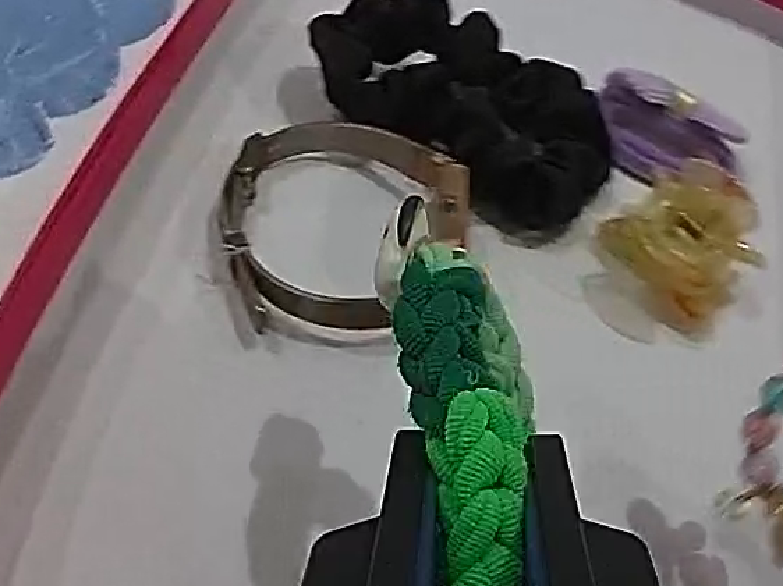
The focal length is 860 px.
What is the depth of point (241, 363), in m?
0.182
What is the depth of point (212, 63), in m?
0.220
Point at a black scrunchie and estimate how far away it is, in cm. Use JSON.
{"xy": [525, 127], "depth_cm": 24.2}
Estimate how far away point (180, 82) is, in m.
0.211
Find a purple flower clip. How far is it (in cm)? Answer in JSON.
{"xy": [656, 127], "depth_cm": 26.0}
